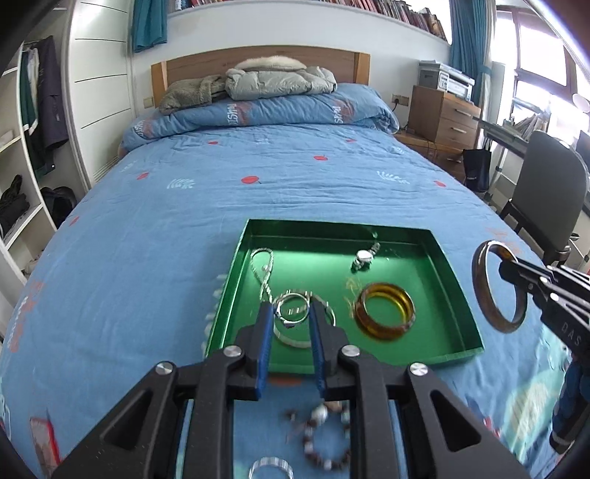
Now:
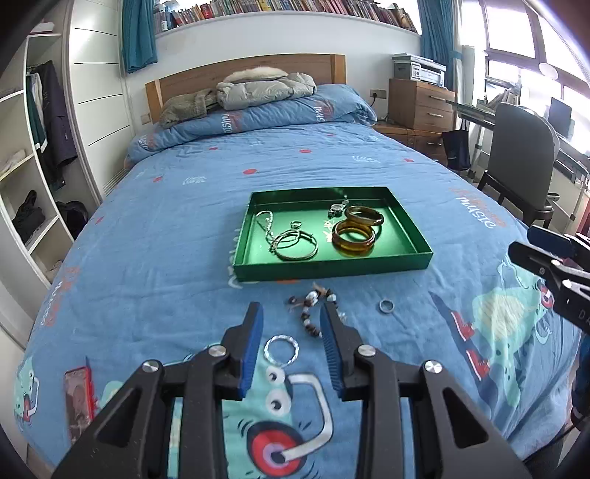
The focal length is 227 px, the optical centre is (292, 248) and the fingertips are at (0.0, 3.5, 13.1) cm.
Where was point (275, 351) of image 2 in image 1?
[263, 476]
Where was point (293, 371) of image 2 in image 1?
out of view
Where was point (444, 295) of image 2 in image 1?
[481, 398]
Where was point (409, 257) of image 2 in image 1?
[455, 355]
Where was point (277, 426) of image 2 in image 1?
out of view
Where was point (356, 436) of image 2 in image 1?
out of view
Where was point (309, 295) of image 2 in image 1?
[317, 412]
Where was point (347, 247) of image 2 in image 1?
[375, 331]
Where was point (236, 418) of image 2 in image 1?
out of view
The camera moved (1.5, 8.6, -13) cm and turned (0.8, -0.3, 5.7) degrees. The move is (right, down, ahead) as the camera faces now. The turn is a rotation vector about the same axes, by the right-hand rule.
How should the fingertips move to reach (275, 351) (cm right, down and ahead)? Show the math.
Same point in image 1: (263, 476)
Lens distortion: too large to triangulate
Depth by eye ~ 24.7 cm
Right of the camera ~ -2.0 cm
Down from the camera ~ 12.1 cm
From the fingertips = (right, down, depth) - fingertips = (-2.0, 12.1, 24.7) - (0.0, 3.5, 13.1) = (-2.0, 8.6, 11.6) cm
Between the fingers? no
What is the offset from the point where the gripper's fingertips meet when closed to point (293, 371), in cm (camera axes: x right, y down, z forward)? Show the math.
Same point in image 1: out of view, so can't triangulate
Depth by eye ~ 22.7 cm
Right of the camera ~ 0.2 cm
Down from the camera ~ 13.8 cm
From the fingertips = (right, down, depth) - fingertips = (0.2, 13.8, 22.7) - (0.0, 3.5, 13.1) = (0.2, 10.3, 9.6) cm
Between the fingers? no
